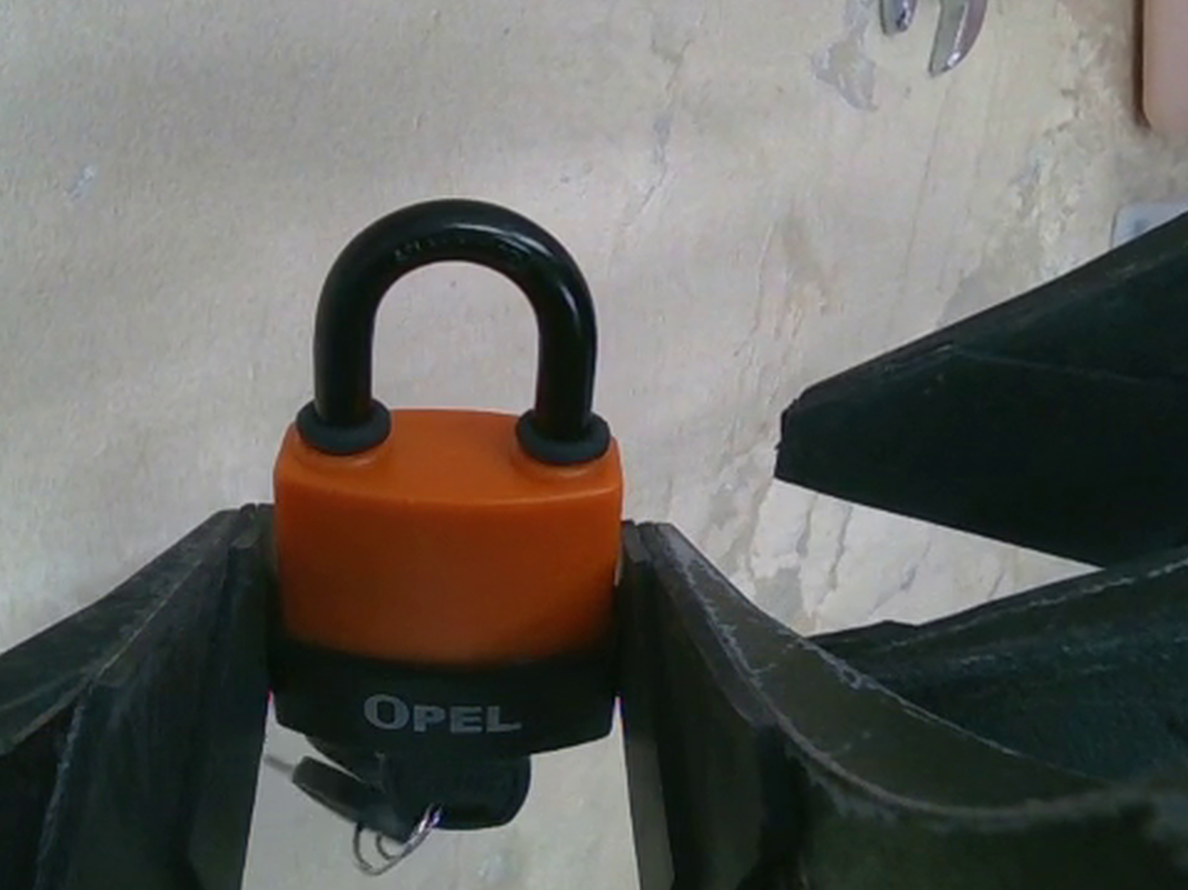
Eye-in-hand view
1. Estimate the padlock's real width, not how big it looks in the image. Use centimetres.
Best guess: 4.0 cm.
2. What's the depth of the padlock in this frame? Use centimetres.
About 12.1 cm.
